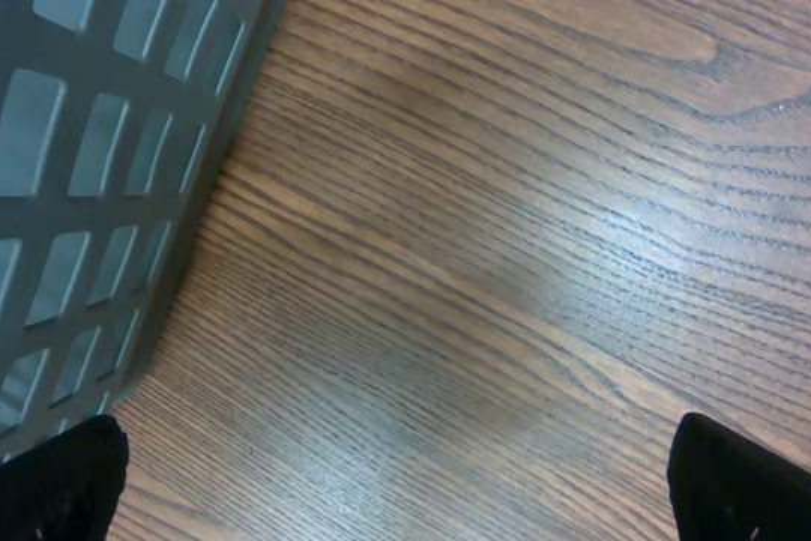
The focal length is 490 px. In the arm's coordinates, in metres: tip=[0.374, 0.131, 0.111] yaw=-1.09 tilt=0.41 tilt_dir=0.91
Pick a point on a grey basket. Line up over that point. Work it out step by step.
Grey basket: at (74, 96)
Where the gripper would land: (431, 327)
Gap right in the picture ≈ -0.084 m
Gap up in the picture ≈ 0.074 m
Picture right, in the arm's axes = (cos(yaw), sin(yaw)) = (cos(-1.09), sin(-1.09)) = (0.462, -0.887)
Picture up, in the arm's axes = (-sin(yaw), cos(yaw)) = (0.887, 0.462)
Move = gap right · picture right + gap up · picture up = -0.084 · (0.462, -0.887) + 0.074 · (0.887, 0.462) = (0.027, 0.109) m
New position = tip + move = (0.374, 0.131) + (0.027, 0.109) = (0.401, 0.240) m
Distance to move = √(0.027² + 0.109²) = 0.112 m
Lined up to begin with (within 0.02 m)? 0.112 ≥ 0.02, so no
